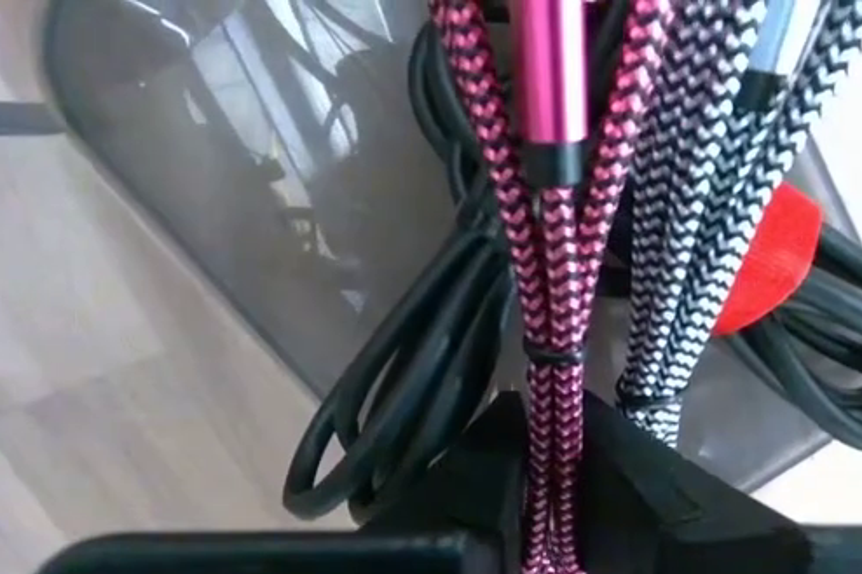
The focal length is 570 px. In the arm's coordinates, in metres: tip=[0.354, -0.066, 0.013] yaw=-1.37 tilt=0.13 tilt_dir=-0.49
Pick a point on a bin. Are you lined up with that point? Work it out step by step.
Bin: pixel (187, 157)
Where the gripper would land: (533, 367)
Error right in the picture ~ -0.068 m
Error up in the picture ~ 0.047 m
Picture right, in the arm's axes = (cos(yaw), sin(yaw)) = (cos(-1.37), sin(-1.37)) = (0.199, -0.980)
Picture up, in the arm's axes = (-sin(yaw), cos(yaw)) = (0.980, 0.199)
Move = error right * picture right + error up * picture up = -0.068 * (0.199, -0.980) + 0.047 * (0.980, 0.199) = (0.033, 0.076) m
New position = tip + move = (0.354, -0.066) + (0.033, 0.076) = (0.387, 0.010) m
Distance to move = sqrt(0.033**2 + 0.076**2) = 0.083 m
Lined up (within 0.02 m)? 0.083 >= 0.02, so no
